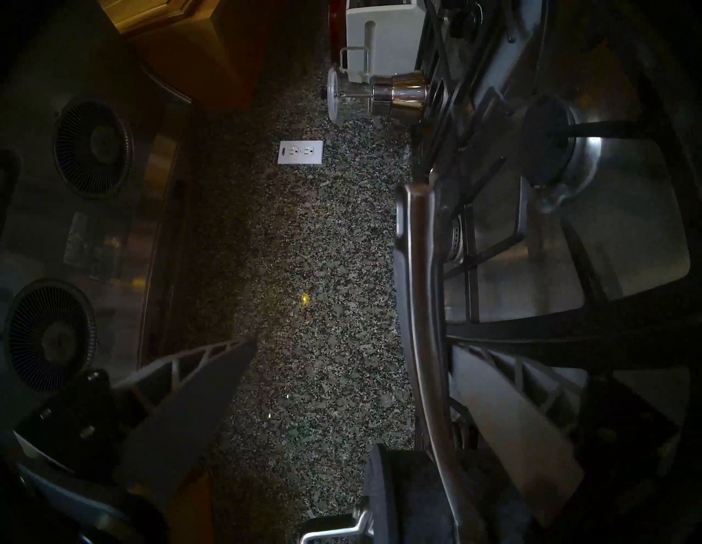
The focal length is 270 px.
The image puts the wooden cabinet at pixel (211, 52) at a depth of 20.3 in.
